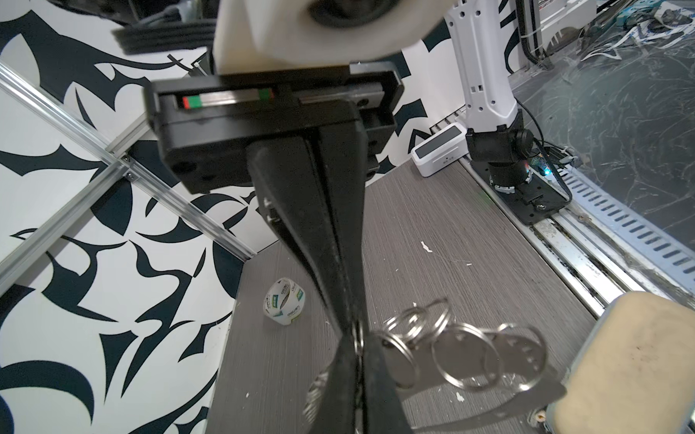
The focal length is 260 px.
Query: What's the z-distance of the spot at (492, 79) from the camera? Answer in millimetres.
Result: 338 mm
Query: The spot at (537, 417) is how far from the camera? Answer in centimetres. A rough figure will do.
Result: 28 cm
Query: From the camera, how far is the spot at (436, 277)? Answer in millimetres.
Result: 462 mm
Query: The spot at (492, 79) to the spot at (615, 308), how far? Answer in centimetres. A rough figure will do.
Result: 29 cm
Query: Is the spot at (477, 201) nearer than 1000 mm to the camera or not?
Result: yes
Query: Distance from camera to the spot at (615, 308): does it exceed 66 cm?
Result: no
